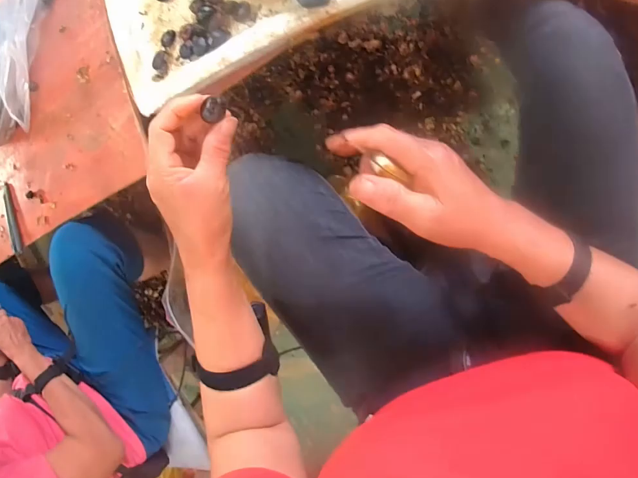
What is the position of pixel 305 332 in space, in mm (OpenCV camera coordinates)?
(-16, 111, 461)

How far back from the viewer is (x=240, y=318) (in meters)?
0.353

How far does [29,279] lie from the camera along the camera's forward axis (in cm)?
95.6

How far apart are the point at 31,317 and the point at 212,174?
0.752 m

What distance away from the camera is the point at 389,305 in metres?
0.425

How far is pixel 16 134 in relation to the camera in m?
0.566

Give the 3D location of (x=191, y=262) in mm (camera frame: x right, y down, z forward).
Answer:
(-107, 21, 324)

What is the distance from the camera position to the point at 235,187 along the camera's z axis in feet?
1.426

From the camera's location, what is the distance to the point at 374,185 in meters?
0.269

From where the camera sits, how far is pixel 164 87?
0.442 metres

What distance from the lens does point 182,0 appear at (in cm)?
42.5

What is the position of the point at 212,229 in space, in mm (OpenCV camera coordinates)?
(-85, -6, 312)

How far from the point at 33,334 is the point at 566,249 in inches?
34.76

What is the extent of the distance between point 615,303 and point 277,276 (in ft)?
1.123

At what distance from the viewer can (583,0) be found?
1.873 ft

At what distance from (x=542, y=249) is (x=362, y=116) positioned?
564mm
